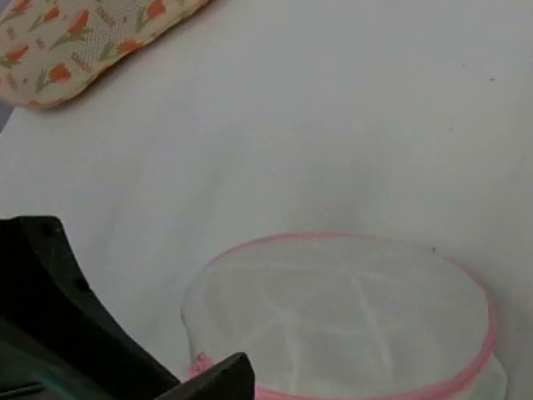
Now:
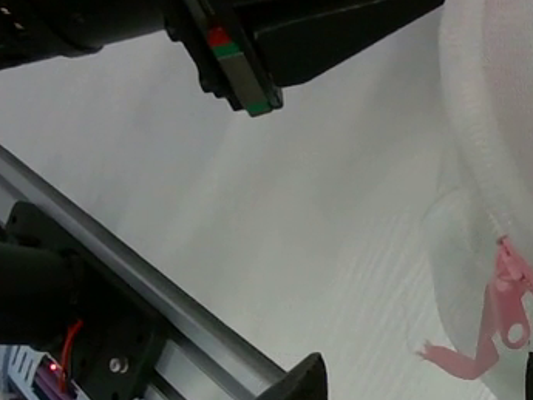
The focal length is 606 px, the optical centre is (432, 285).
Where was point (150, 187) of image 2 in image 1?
hidden
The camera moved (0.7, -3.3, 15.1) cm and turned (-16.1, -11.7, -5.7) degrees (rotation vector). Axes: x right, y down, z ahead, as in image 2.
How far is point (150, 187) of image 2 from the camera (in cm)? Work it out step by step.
In image 1: hidden, so can't triangulate
Estimated depth ≈ 38.1 cm
